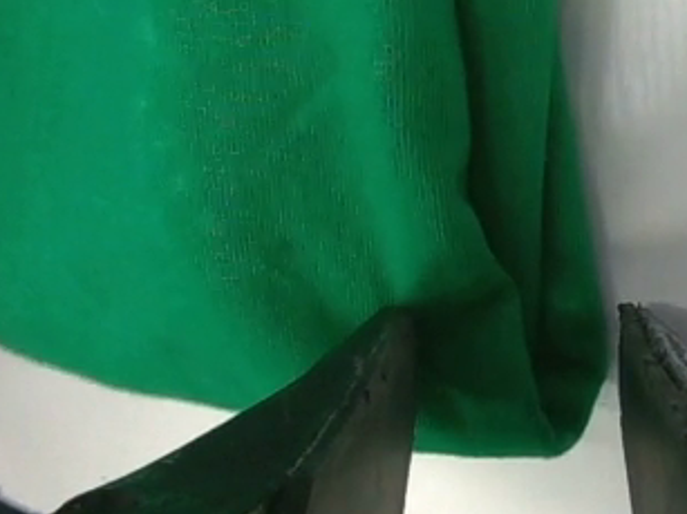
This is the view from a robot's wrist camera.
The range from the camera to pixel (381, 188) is 14.5 cm.
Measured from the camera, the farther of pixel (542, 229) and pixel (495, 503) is pixel (495, 503).
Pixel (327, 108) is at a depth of 15.2 cm.
